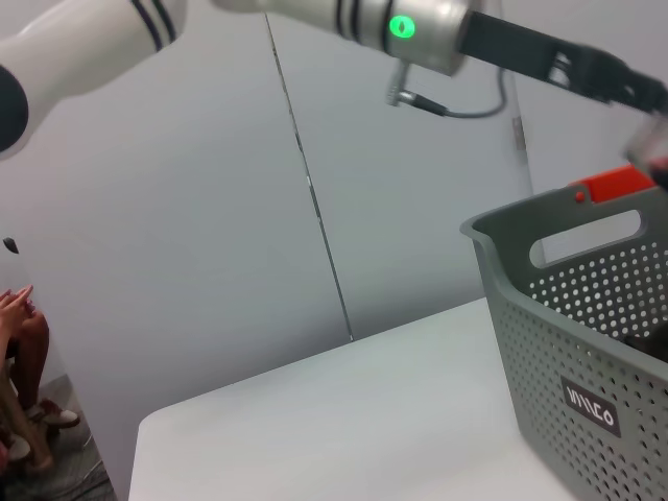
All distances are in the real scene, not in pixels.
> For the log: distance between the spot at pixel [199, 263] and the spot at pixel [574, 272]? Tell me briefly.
Just about 51.3 centimeters.
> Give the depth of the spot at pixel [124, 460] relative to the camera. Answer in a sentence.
Its depth is about 94.5 centimeters.
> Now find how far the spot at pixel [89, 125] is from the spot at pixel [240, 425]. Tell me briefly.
approx 43.2 centimeters
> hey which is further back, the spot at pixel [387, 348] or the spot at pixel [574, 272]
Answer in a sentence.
The spot at pixel [387, 348] sits farther back.
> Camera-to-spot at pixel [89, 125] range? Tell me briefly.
Estimated at 82.5 centimeters.
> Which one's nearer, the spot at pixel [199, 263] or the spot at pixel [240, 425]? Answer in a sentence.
That's the spot at pixel [240, 425].
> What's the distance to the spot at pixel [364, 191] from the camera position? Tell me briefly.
Roughly 88.5 centimeters from the viewpoint.
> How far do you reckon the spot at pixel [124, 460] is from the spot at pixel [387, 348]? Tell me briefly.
Around 44.8 centimeters, point to point.
